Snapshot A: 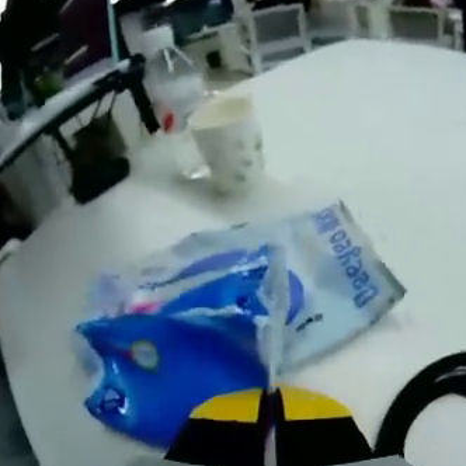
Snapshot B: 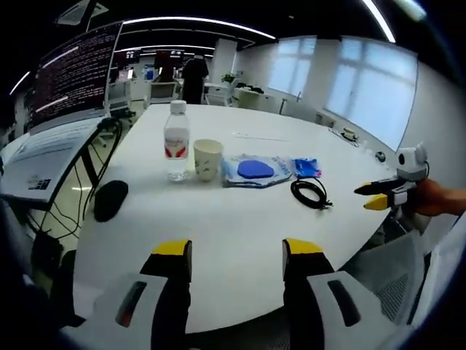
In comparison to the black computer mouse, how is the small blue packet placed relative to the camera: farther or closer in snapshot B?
farther

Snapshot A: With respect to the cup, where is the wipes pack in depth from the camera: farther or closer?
closer

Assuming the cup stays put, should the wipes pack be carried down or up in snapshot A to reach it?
up

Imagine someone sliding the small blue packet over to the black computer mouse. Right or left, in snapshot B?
left

